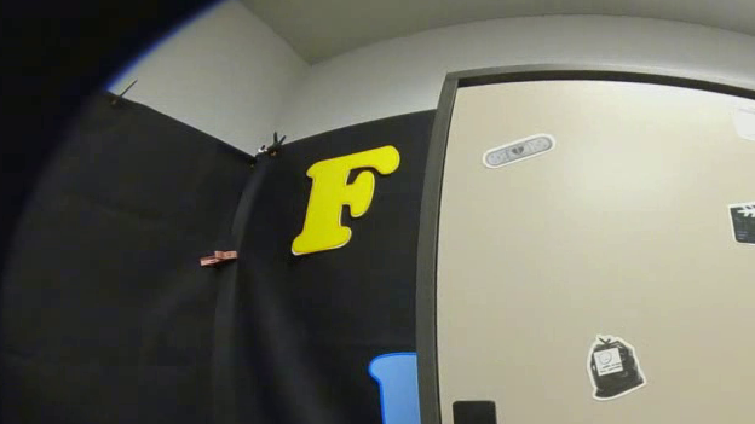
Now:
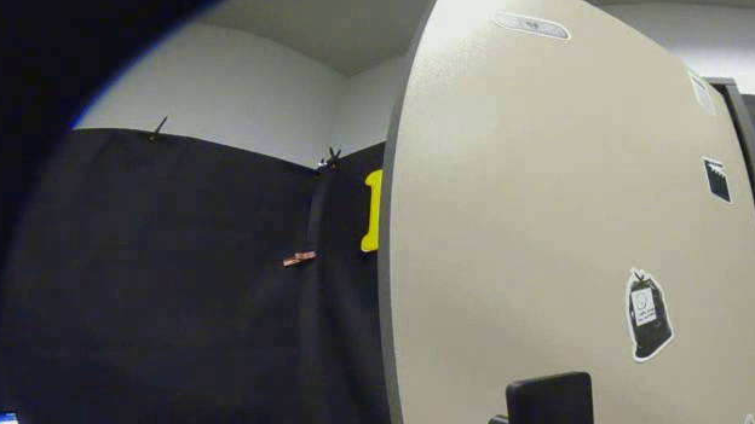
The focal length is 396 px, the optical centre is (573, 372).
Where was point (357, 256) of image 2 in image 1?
[284, 262]
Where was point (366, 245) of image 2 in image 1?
[294, 248]
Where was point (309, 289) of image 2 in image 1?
[226, 296]
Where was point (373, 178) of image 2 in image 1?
[312, 171]
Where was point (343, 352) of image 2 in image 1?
[259, 373]
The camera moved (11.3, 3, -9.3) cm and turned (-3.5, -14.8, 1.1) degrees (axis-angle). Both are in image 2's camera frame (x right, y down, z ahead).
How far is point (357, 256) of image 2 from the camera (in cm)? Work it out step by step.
Same point in image 1: (284, 262)
Lens distortion: too large to triangulate
Depth by eye: about 96.1 cm
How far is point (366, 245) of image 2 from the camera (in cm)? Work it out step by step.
Same point in image 1: (294, 248)
Lens distortion: too large to triangulate
Depth by eye: about 95.5 cm
